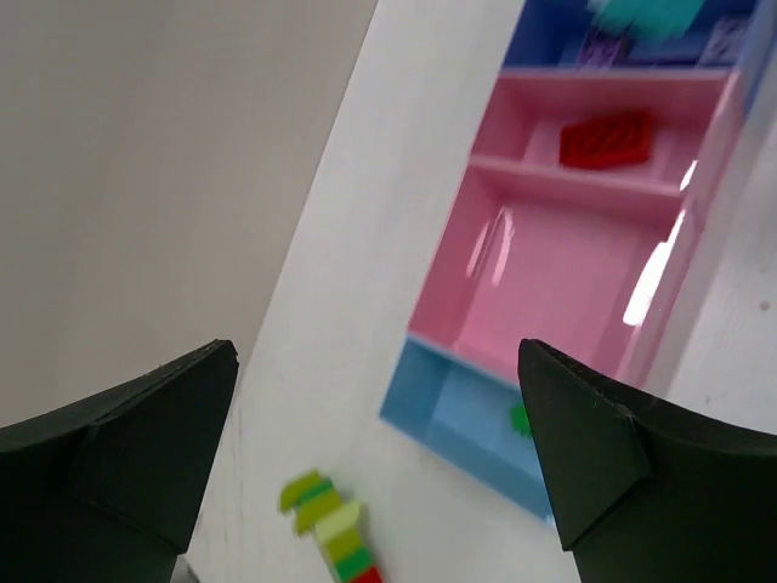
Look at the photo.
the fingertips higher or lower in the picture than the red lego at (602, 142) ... Lower.
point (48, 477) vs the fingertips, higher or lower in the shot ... Lower.
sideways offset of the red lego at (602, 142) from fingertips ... 17.1 centimeters right.
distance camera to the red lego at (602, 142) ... 36.8 centimeters.
